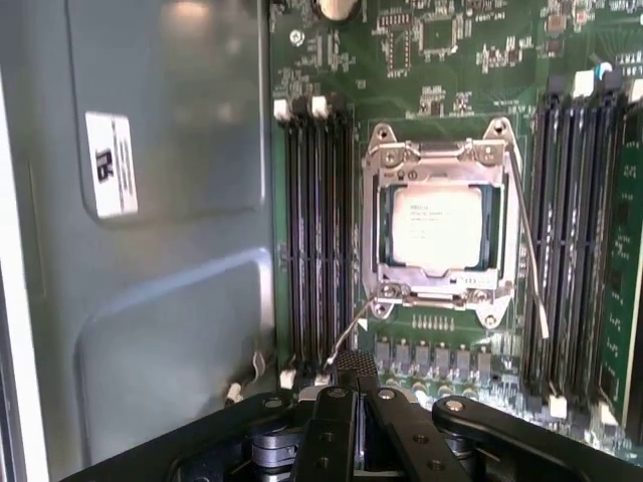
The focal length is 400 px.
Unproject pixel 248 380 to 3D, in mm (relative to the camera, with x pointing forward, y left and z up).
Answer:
(214, 40, -73)

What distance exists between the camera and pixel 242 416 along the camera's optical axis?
0.345 feet

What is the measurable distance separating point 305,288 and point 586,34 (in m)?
0.179

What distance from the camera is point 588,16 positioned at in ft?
0.559

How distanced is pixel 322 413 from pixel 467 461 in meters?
0.040

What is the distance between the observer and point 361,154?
207 millimetres

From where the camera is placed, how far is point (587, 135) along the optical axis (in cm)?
17.3

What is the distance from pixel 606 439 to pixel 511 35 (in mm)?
198

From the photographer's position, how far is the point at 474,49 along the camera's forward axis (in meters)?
0.185

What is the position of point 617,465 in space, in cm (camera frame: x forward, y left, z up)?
(8.0, -6.0, -4.5)

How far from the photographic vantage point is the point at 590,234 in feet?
0.586

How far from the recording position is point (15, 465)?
0.093 metres

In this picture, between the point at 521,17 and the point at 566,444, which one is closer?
the point at 566,444

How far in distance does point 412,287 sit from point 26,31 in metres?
0.175

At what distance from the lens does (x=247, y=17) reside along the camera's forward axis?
0.645 ft

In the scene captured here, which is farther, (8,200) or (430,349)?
(430,349)

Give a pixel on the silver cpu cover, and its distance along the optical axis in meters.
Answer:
(432, 155), 0.191 meters

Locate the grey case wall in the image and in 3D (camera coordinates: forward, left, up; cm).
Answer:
(172, 252), at (14.8, 5.6, -0.3)

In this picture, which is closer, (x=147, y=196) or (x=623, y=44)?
(x=147, y=196)
